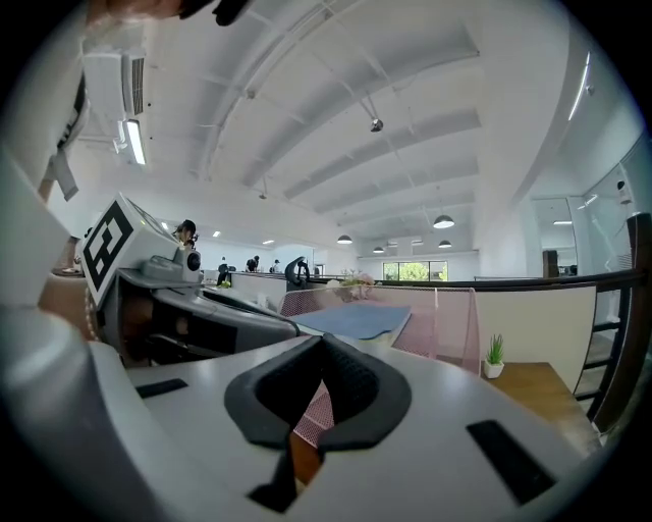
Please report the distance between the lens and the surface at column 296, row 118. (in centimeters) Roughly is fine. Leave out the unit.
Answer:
209
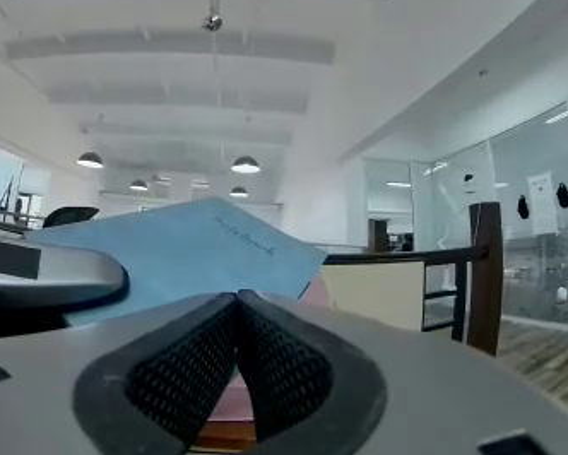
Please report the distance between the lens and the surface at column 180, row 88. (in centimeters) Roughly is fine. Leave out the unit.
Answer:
392
